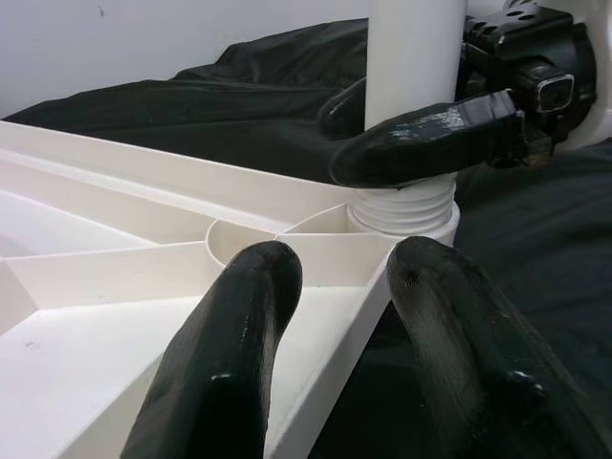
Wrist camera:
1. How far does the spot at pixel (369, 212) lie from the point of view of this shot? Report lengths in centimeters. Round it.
Approximately 18 centimeters.
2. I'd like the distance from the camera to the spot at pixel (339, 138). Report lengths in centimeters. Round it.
That's 21 centimeters.
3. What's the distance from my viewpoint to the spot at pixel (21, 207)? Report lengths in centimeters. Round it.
Looks like 29 centimeters.
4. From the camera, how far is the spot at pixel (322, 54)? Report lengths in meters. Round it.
Estimated at 0.60 meters.
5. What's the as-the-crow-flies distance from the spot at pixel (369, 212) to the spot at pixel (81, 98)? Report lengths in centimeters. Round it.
Around 48 centimeters, point to point.
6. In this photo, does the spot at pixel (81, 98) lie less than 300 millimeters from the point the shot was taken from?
no
